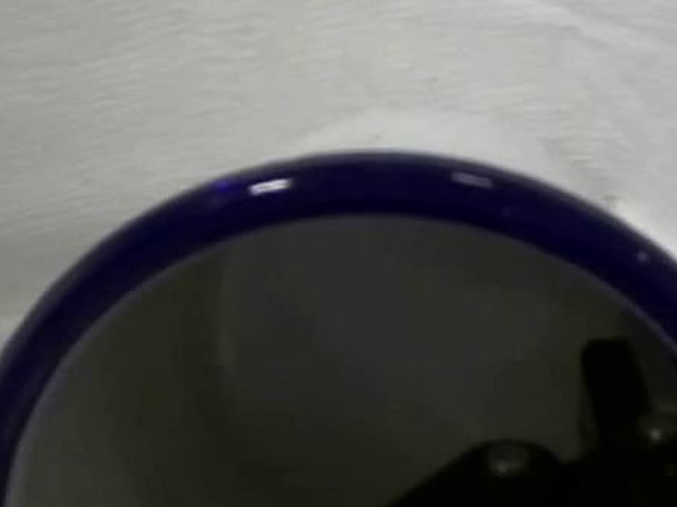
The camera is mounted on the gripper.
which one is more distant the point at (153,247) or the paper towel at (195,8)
the paper towel at (195,8)
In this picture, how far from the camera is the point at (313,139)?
7.2 inches
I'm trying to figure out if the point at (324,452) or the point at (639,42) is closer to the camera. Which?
the point at (639,42)
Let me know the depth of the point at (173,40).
7.2 inches
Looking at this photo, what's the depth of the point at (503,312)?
7.4 inches
